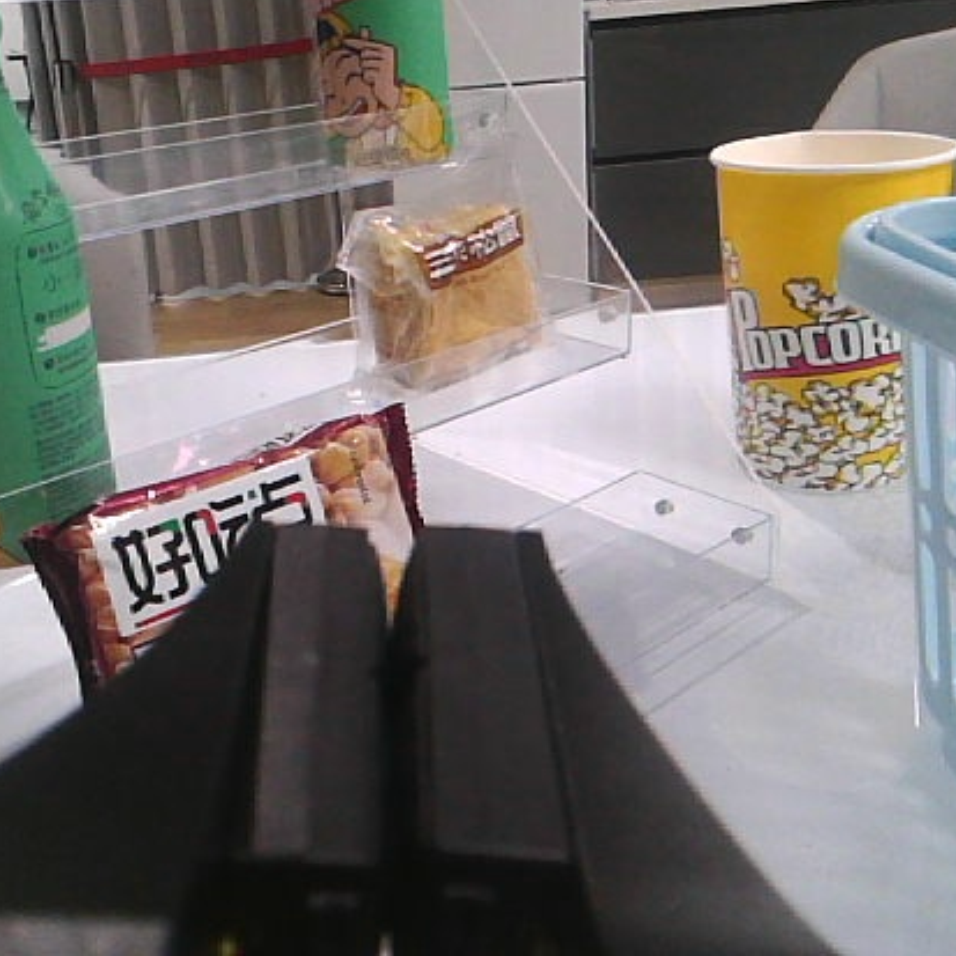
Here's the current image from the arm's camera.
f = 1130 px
1. Is the width of the snack bag at x=443, y=267 above 200 mm?
no
2. What's the camera depth reading for the snack bag at x=443, y=267?
Somewhere near 483 mm.
